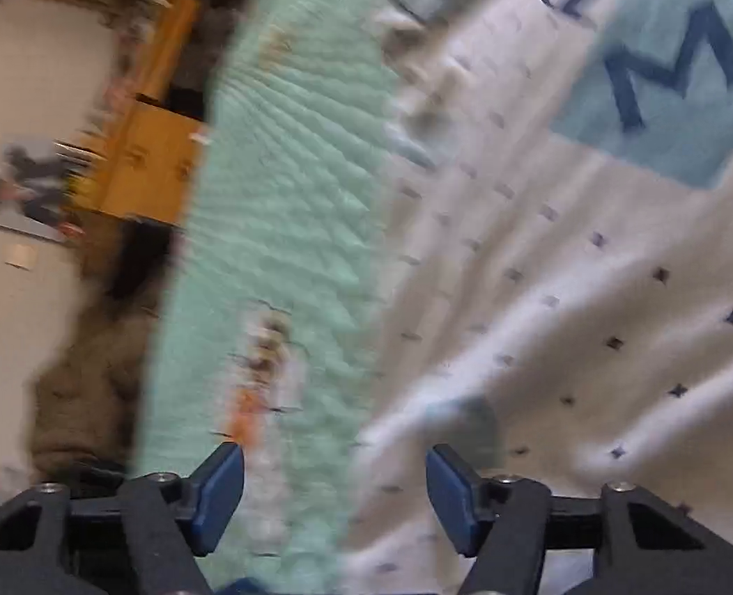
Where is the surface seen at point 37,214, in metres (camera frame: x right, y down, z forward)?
(-1.212, -0.328, 1.652)

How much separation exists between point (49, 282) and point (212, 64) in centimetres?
116.6

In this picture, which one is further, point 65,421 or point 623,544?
point 65,421

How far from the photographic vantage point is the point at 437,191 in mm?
220

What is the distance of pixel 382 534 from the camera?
0.195 metres

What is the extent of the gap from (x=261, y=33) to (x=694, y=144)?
789mm

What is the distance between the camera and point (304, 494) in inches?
10.04

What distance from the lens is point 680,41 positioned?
125mm

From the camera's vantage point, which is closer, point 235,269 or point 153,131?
point 235,269

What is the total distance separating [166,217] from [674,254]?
1.466 m

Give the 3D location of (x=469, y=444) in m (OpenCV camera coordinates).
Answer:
(0.035, 0.049, 0.170)

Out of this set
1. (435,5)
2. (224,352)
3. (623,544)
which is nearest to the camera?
(623,544)

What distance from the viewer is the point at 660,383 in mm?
116

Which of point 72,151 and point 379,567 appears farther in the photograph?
point 72,151

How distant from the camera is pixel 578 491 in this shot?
128 millimetres

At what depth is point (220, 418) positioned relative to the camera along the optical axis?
15.82 inches

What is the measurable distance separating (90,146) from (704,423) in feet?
7.082

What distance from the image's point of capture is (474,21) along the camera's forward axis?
0.226m

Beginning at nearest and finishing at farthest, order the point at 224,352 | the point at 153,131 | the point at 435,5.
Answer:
the point at 435,5 < the point at 224,352 < the point at 153,131

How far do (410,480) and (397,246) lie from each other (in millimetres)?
104

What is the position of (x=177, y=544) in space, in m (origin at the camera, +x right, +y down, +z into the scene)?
(-0.028, 0.037, 0.068)

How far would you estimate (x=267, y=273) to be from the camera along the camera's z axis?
0.401 meters

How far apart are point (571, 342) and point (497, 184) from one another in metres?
0.071
